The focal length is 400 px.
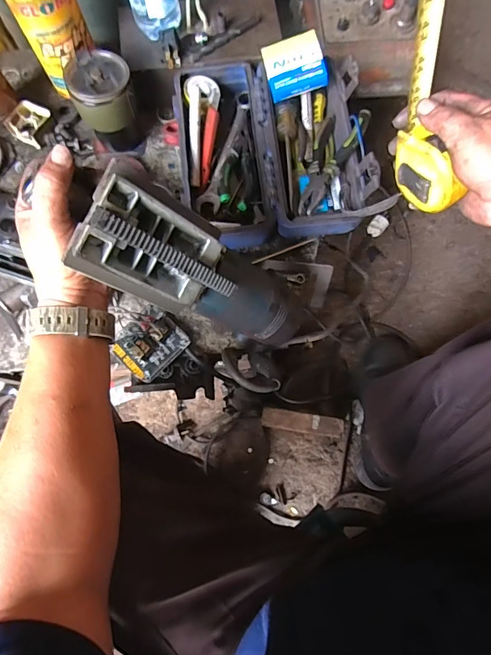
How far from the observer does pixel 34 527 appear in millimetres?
268

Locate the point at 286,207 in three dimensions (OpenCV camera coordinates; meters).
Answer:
(0.055, -0.159, 0.529)

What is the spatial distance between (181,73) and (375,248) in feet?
1.774

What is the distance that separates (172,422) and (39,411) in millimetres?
536

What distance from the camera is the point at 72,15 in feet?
1.760

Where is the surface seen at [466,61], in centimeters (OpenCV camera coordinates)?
(56.2, -67.5, 101.2)

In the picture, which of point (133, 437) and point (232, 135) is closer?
point (133, 437)

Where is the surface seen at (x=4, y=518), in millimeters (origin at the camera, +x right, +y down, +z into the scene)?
(-162, 128, 267)

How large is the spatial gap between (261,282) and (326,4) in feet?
1.826

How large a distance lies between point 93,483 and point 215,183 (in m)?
0.428

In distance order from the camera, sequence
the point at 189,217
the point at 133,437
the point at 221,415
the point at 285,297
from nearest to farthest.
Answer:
the point at 189,217 → the point at 133,437 → the point at 285,297 → the point at 221,415

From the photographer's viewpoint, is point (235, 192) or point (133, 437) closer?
point (133, 437)

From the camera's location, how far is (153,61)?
1.912ft

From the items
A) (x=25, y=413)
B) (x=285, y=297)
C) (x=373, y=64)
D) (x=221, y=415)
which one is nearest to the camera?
(x=25, y=413)

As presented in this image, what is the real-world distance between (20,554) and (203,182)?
0.480m

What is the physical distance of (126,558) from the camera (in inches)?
13.54

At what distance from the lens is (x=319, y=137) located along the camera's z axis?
567 mm

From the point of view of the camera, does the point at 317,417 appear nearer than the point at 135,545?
No

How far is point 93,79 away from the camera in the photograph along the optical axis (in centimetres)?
52.8

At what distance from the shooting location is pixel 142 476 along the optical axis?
38.6cm

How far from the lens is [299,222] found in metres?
0.529

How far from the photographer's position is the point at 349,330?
86.7 centimetres

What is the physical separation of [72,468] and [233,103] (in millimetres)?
554
